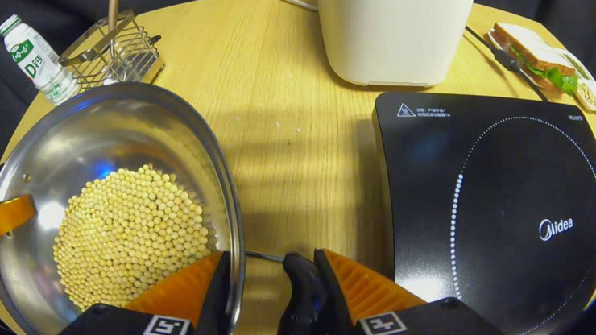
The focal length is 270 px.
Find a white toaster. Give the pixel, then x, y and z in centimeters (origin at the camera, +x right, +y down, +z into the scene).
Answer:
(395, 3), at (7.8, -13.5, 14.8)

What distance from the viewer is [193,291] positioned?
0.10 metres

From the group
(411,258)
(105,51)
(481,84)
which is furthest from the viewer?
(481,84)

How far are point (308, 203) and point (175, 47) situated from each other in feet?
1.07

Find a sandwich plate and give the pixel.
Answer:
[540, 60]

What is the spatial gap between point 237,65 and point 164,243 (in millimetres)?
237

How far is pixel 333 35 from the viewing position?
0.21m

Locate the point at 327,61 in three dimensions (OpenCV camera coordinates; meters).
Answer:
(0.036, -0.137, 0.274)

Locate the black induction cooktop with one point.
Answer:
[495, 208]

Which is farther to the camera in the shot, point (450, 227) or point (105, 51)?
point (105, 51)

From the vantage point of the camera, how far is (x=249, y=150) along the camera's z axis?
0.739 feet

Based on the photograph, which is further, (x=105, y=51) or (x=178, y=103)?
(x=105, y=51)

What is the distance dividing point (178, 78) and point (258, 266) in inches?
10.38

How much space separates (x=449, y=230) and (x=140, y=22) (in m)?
0.63

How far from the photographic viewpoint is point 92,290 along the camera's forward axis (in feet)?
0.47

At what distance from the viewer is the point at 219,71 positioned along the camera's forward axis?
0.923 feet

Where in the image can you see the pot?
(101, 136)

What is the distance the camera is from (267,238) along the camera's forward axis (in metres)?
0.19

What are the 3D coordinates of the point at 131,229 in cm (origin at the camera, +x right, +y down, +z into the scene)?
(-13.5, 6.3, 17.7)

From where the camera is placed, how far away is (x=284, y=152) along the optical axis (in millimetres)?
221

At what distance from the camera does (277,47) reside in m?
0.29
